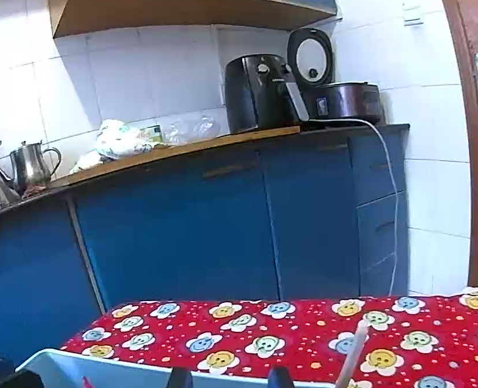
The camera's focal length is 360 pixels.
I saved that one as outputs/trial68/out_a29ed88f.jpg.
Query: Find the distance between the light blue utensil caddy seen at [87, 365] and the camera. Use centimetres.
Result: 18.2
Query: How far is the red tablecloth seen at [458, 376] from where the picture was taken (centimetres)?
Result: 23.3
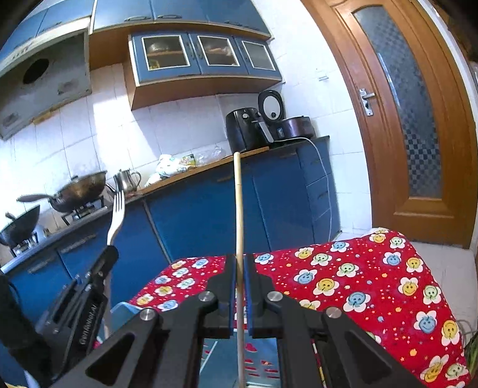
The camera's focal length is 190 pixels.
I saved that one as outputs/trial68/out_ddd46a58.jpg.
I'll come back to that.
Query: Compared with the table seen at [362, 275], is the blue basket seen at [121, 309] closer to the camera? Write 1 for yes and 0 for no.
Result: 1
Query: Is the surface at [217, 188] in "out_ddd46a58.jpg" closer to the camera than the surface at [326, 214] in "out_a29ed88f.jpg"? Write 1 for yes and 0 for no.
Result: 1
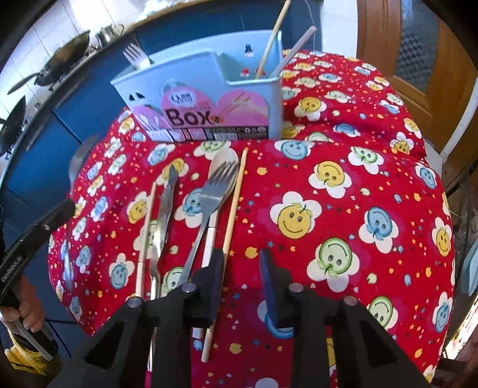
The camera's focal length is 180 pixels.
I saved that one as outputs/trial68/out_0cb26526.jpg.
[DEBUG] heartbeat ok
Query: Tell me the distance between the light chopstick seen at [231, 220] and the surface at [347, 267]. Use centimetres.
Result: 9.6
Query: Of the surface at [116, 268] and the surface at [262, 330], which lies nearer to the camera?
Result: surface at [262, 330]
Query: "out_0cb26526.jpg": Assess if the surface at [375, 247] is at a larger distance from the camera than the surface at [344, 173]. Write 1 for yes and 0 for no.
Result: 0
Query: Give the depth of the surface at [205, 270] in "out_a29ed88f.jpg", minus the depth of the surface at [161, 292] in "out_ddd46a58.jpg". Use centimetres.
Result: 46.4
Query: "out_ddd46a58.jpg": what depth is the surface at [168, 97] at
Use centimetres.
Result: 105.8
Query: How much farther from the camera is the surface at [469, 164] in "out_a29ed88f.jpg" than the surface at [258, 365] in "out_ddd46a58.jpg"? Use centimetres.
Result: 101.9
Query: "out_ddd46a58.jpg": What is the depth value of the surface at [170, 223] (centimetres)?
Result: 64.9
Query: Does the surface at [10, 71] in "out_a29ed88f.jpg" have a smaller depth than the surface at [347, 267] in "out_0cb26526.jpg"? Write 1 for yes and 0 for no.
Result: 0
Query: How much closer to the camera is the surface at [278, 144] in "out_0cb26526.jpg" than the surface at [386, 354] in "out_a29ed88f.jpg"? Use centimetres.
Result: 11.3
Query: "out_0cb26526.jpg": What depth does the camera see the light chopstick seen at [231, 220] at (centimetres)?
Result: 14.4
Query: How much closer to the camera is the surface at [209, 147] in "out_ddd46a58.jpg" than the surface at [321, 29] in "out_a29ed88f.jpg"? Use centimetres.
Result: 21.6
